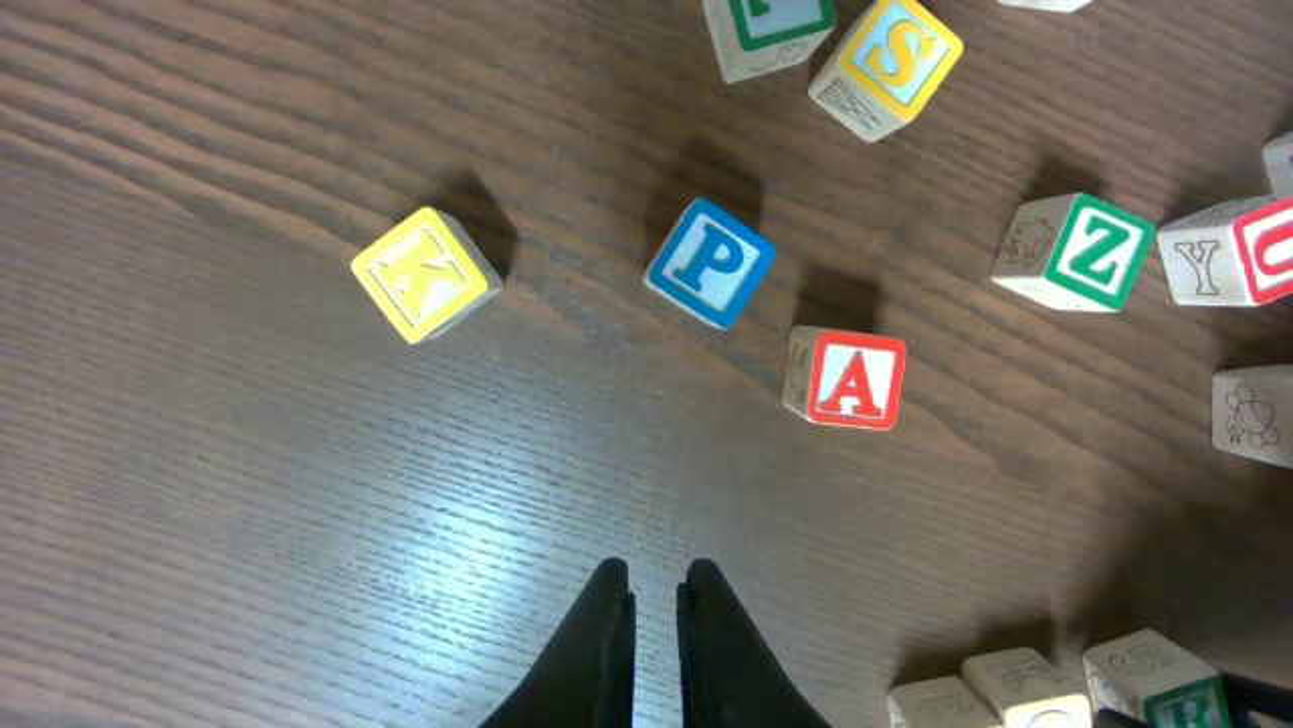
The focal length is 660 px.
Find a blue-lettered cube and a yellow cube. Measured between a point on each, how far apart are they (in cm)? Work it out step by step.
Blue-lettered cube: pixel (712, 263), depth ≈ 19.8 cm
Yellow cube: pixel (425, 274), depth ≈ 19.3 cm
Gap in the image plane ≈ 8.5 cm
Depth gap = 19.8 - 19.3 = 0.5 cm
Distance = √(gap in the image plane² + depth gap²) = √(8.5² + 0.5²) = 8.5 cm
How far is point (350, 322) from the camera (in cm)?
22.2
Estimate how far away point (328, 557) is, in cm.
23.1
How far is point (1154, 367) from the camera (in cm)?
24.4
